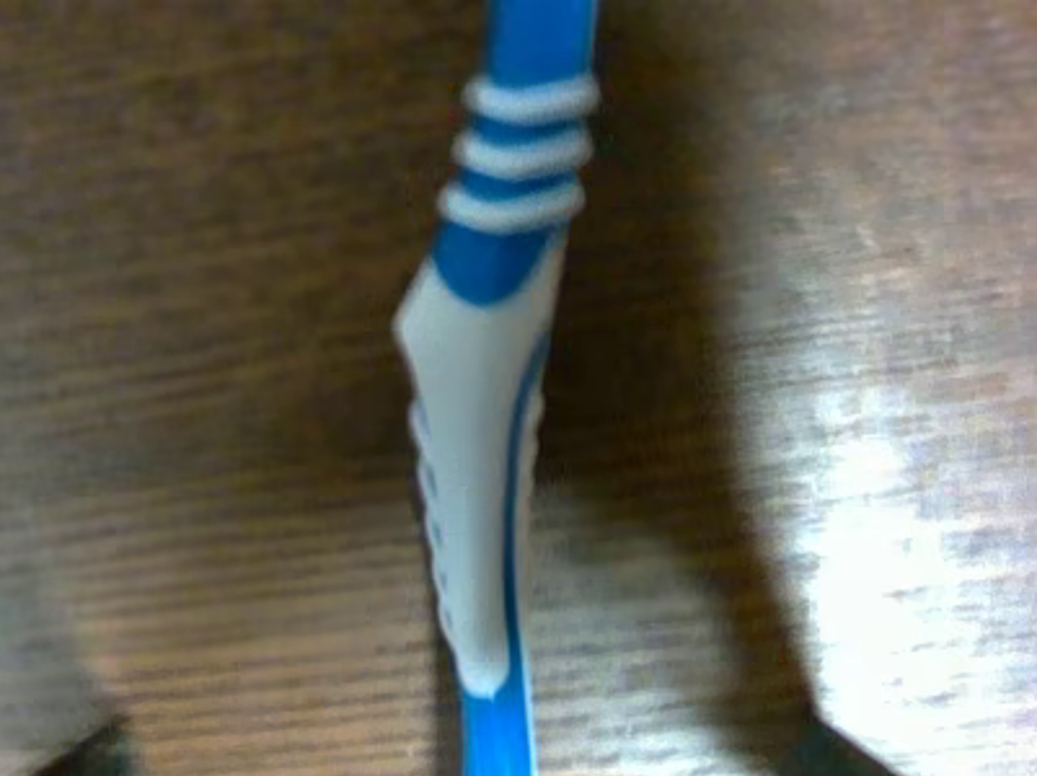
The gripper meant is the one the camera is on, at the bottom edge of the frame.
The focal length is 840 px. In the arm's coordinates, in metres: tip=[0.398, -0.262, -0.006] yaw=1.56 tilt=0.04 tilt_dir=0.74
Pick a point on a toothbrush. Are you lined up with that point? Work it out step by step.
Toothbrush: at (474, 322)
Where the gripper would land: (437, 752)
Error right in the image: about 0.002 m
Error up in the image: about 0.053 m
Image right, in the arm's axes = (cos(yaw), sin(yaw)) = (cos(1.56), sin(1.56)) = (0.011, 1.000)
Image up, in the arm's axes = (-sin(yaw), cos(yaw)) = (-1.000, 0.011)
Move = error right * image right + error up * image up = 0.002 * (0.011, 1.000) + 0.053 * (-1.000, 0.011) = (-0.053, 0.003) m
Target = tip + move = (0.398, -0.262) + (-0.053, 0.003) = (0.345, -0.259) m
Length of the move = sqrt((-0.053)^2 + 0.003^2) = 0.053 m
Lined up (within 0.02 m)? 0.053 >= 0.02, so no
